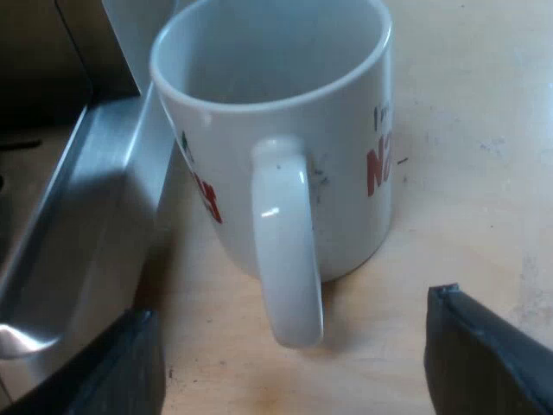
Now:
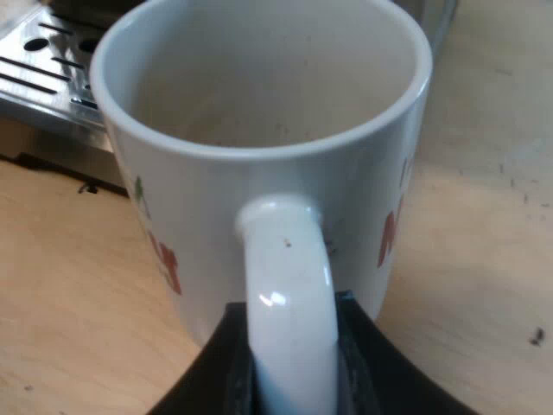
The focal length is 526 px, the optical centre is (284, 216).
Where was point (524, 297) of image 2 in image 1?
[400, 302]
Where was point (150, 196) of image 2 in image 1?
moved
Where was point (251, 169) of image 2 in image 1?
moved
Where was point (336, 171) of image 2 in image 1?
moved
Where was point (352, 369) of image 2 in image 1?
on the gripper
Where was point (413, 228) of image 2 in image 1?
[213, 262]
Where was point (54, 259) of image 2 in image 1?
out of view
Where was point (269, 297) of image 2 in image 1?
moved
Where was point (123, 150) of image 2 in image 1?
moved
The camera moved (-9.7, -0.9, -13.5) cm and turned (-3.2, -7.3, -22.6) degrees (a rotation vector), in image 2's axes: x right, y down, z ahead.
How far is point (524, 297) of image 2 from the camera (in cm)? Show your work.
Same point in image 1: (400, 302)
Lens distortion: small
With the camera's turn undone = (400, 302) rotated by (3.2, 7.3, 22.6) degrees = (432, 327)
Disparity in x = 432 − 524 = -92 px
Pixels from centre = 432 − 284 = 148 px
Depth = (focal length × move right − pixels from centre × move ahead) / disparity = (526 × (-9.7) − 148 × (-13.5)) / (-92) = (-5102.2 − (-1998)) / (-92) = -3104.2 / (-92) = 33.7 cm
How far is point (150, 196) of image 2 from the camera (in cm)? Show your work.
Same point in image 1: it moved, so can't triangulate
Depth by eye ≈ 12.6 cm
